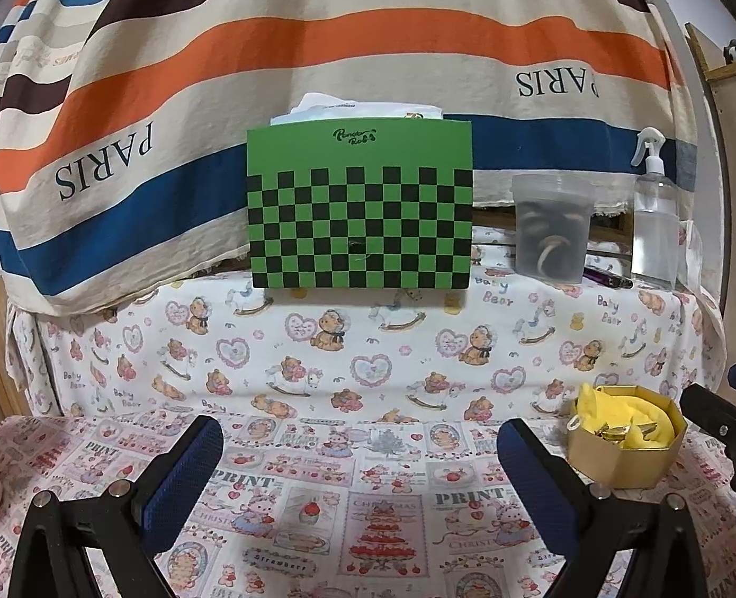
> Say how much deeper the surface at (549, 338) sits than the surface at (326, 201).
4.4 centimetres
> How far is the surface at (359, 280) from me, looking through this camera?
25.1 centimetres
> How far are the surface at (172, 261) and the surface at (326, 201) from each other?
17.5 centimetres
> Which lies at a shorter distance from the camera: the surface at (513, 211) or the surface at (172, 261)?
the surface at (172, 261)
> Give me the depth of the surface at (487, 342).
27.8 centimetres
> Work out how far the surface at (441, 58) is from the camera's viewpoint.
28.7 centimetres
> Find the distance between the surface at (513, 211) and the surface at (441, 58).
20.8 centimetres
